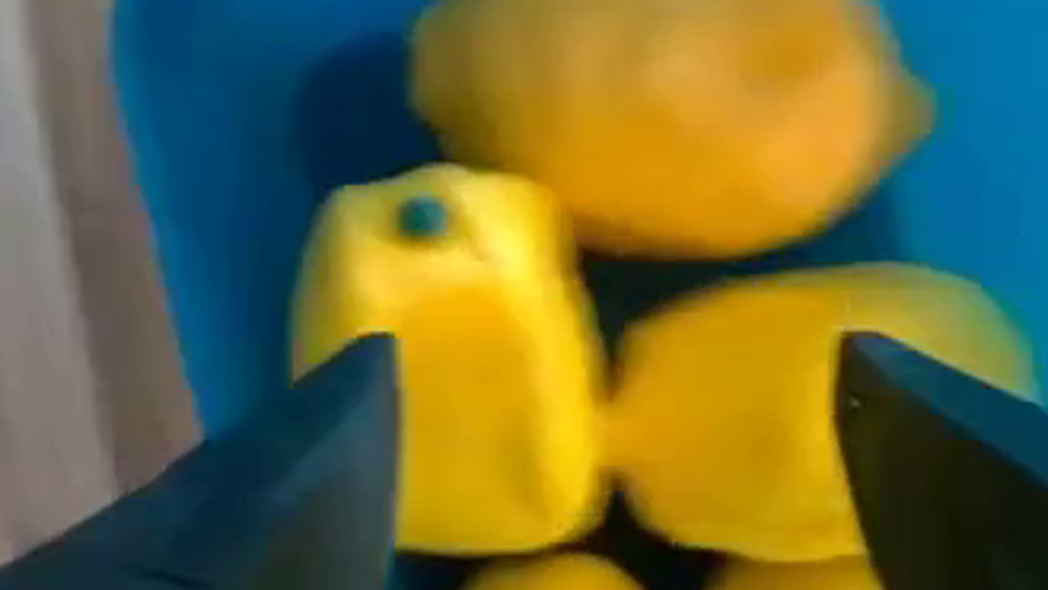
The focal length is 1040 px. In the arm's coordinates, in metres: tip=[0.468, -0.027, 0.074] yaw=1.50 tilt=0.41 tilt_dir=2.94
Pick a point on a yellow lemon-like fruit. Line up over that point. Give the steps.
Yellow lemon-like fruit: at (724, 448)
Going straight down, the gripper lands at: (607, 349)
Offset right in the picture ≈ 0.017 m
Offset up in the picture ≈ -0.014 m
Picture right, in the arm's axes = (cos(yaw), sin(yaw)) = (cos(1.50), sin(1.50)) = (0.071, 0.997)
Picture up, in the arm's axes = (-sin(yaw), cos(yaw)) = (-0.997, 0.071)
Move = offset right * picture right + offset up * picture up = 0.017 * (0.071, 0.997) + (-0.014) * (-0.997, 0.071) = (0.015, 0.016) m
Target = tip + move = (0.468, -0.027) + (0.015, 0.016) = (0.483, -0.011) m
Length of the move = sqrt(0.015^2 + 0.016^2) = 0.022 m
Already lined up (within 0.02 m)? 0.022 >= 0.02, so no
